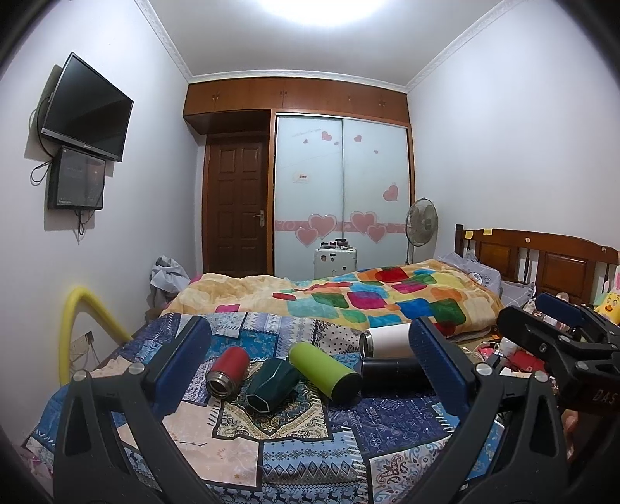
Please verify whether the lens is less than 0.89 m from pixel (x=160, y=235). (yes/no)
No.
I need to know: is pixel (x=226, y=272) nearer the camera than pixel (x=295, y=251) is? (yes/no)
No.
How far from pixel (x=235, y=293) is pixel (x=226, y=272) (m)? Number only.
2.09
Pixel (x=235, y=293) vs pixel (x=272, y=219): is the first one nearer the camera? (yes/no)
Yes.
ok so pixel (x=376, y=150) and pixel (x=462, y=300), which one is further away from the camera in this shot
pixel (x=376, y=150)
